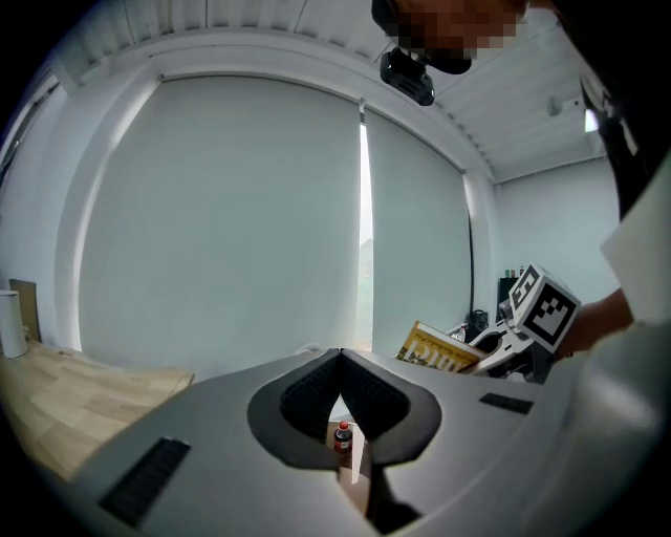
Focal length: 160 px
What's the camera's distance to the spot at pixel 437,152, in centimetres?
approx. 142 cm

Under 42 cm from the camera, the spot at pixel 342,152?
no

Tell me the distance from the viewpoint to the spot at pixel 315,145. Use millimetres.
approx. 827 mm

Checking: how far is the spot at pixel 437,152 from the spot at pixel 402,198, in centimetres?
approx. 115 cm

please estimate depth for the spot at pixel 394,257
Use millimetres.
approx. 1030 mm

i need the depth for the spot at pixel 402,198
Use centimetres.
approx. 109 cm

